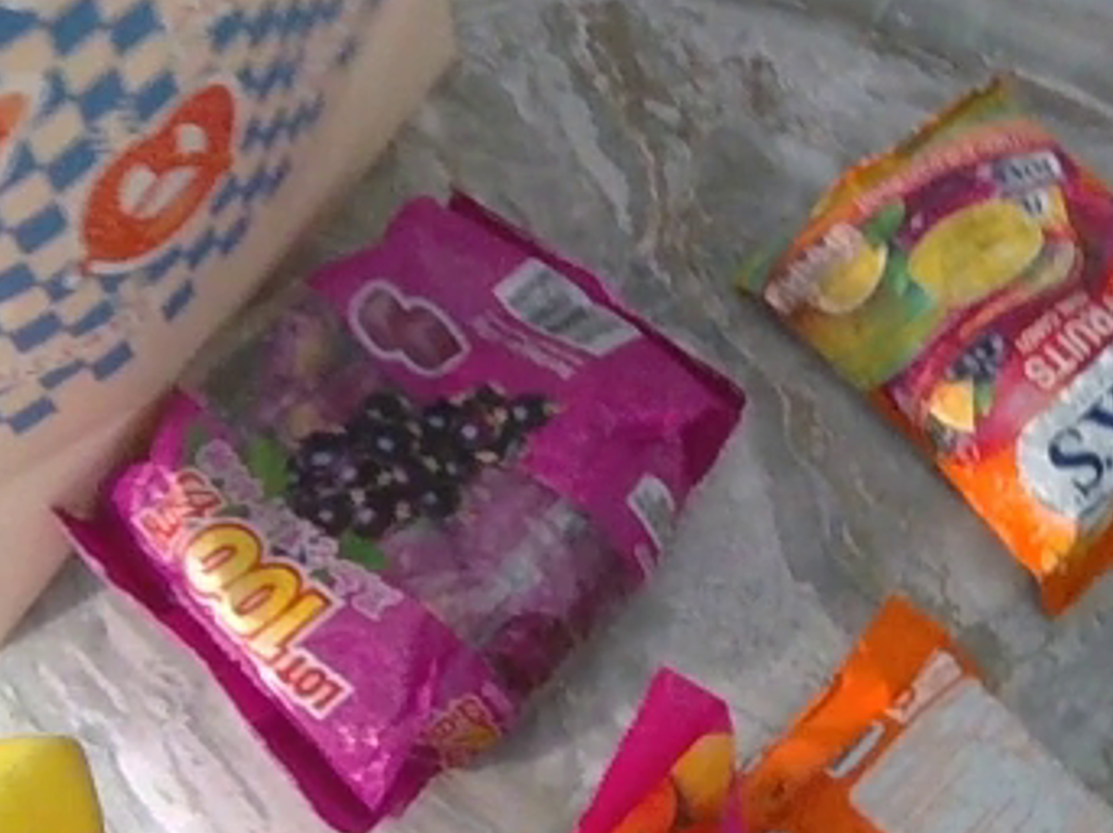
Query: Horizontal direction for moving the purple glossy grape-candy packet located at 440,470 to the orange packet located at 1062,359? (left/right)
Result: right
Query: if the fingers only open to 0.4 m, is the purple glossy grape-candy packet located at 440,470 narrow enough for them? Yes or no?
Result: yes
